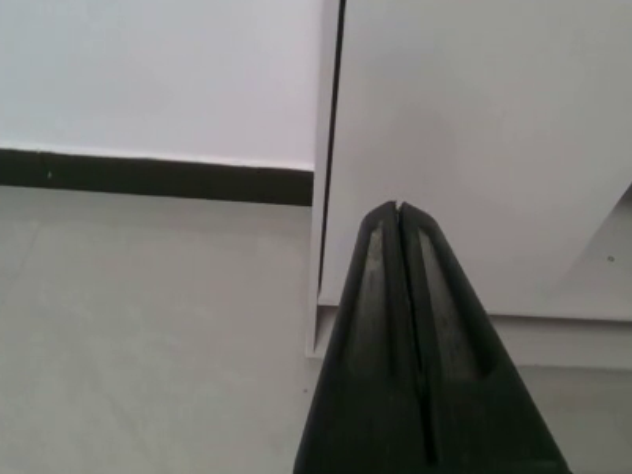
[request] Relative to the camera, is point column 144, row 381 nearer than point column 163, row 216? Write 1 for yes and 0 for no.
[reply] 1
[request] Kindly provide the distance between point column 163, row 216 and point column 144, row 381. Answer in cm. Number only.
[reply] 26.2
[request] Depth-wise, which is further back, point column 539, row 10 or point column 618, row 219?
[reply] point column 618, row 219
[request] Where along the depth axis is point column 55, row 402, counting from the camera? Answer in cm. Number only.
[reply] 63.7
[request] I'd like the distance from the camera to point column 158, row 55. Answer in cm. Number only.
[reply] 66.7
